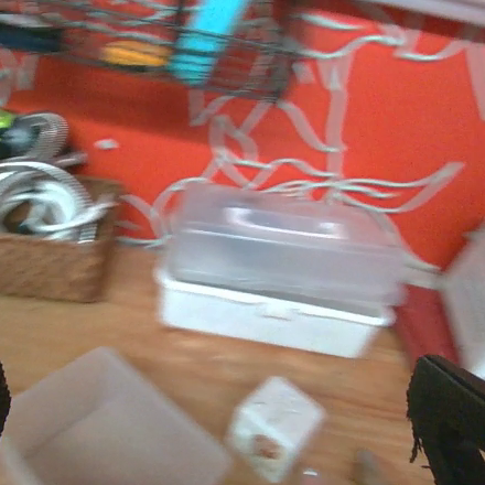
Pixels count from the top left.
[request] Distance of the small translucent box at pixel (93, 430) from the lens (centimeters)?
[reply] Roughly 37 cm from the viewpoint.
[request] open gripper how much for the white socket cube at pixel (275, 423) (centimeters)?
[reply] Just about 6 cm.
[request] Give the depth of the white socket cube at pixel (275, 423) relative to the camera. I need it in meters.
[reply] Depth: 0.35 m.
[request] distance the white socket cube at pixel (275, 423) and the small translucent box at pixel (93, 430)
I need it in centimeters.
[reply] I'd say 16 cm.
